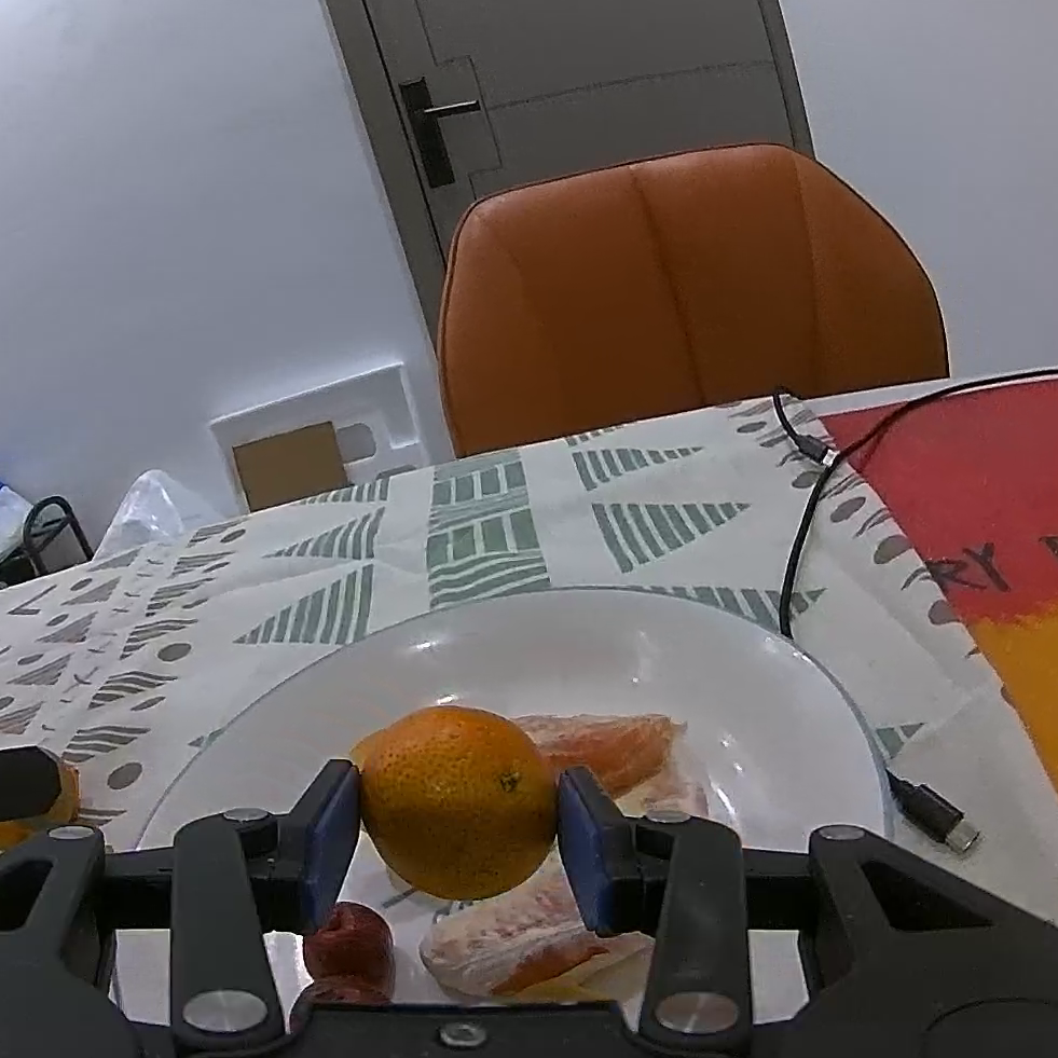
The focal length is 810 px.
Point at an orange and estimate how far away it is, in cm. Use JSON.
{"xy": [454, 782], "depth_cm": 12.6}
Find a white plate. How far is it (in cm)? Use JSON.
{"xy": [784, 753], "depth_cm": 20.0}
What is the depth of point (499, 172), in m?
1.478
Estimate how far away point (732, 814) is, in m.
0.202
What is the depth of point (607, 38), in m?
1.323
